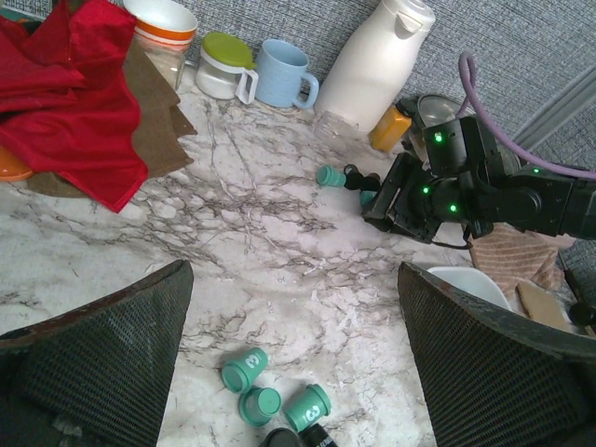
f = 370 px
What's the z-distance of point (518, 248) from the camera? In cm, please. -> 67
distance point (47, 421) and point (341, 292)
In cm, please. -> 45
Compute the norm of the vector from point (538, 99) to point (328, 169). In cm, please. -> 66
Looking at this photo, what's the depth of point (538, 99)? In cm, please. -> 90
closest to cam between point (341, 292) and point (328, 169)? -> point (341, 292)
What's the length of the vector from point (130, 318) to point (25, 38)? In cm, please. -> 59
From where this photo was taken, how far away is point (47, 421)? In cm, please. -> 7
Camera distance of point (130, 318)? In cm, please. -> 10
